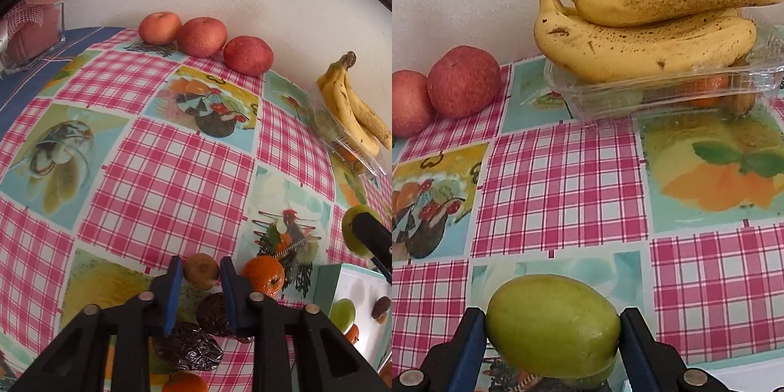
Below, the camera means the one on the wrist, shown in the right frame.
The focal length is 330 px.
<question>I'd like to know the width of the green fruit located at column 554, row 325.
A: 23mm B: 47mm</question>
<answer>B: 47mm</answer>
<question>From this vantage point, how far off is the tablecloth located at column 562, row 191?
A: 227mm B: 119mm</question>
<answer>A: 227mm</answer>
